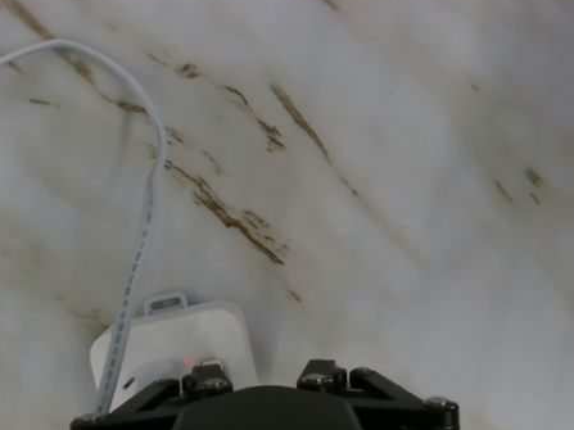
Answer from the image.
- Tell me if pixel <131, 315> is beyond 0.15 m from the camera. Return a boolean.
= True
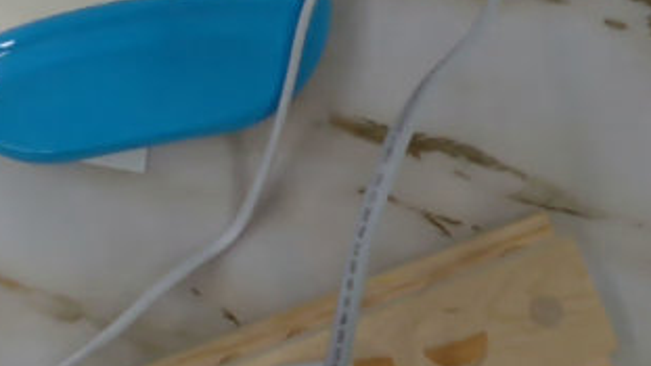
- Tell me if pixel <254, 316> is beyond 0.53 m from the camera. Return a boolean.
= False
